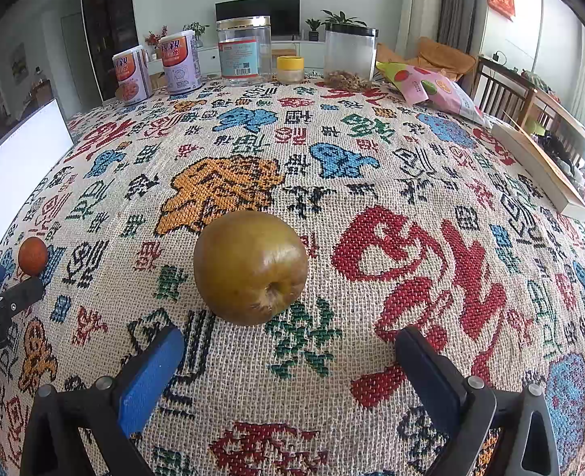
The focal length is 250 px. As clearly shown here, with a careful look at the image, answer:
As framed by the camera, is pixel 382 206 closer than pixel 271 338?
No

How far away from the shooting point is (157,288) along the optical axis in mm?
122

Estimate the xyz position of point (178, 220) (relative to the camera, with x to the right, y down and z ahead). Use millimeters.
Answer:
(-75, -13, 154)

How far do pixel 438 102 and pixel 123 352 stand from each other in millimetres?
477

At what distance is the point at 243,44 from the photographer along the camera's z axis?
0.301 meters

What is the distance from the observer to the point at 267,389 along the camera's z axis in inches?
3.60

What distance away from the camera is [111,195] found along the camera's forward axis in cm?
17.9

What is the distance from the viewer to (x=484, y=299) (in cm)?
11.7

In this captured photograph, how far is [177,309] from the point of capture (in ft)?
0.375

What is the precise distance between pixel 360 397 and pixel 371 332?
0.104 ft

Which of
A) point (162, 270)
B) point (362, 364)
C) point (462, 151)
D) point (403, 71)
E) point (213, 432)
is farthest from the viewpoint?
point (403, 71)

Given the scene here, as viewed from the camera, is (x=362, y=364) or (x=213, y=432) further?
(x=362, y=364)

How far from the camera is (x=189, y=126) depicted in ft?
0.833

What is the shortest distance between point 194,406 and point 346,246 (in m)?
0.117

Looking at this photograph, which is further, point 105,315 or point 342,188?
point 342,188

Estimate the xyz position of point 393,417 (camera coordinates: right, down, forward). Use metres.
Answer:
(0.045, 0.077, 0.081)

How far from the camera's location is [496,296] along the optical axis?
0.118m

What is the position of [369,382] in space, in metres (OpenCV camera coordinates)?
(0.034, 0.063, 0.093)

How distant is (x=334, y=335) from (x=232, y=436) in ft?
0.214

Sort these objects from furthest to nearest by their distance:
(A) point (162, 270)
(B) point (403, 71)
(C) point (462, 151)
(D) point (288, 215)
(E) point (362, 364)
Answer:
(B) point (403, 71)
(C) point (462, 151)
(D) point (288, 215)
(A) point (162, 270)
(E) point (362, 364)

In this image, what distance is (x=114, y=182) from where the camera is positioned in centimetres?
19.1

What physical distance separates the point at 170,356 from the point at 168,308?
35mm

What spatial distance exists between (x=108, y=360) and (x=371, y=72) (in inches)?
18.33
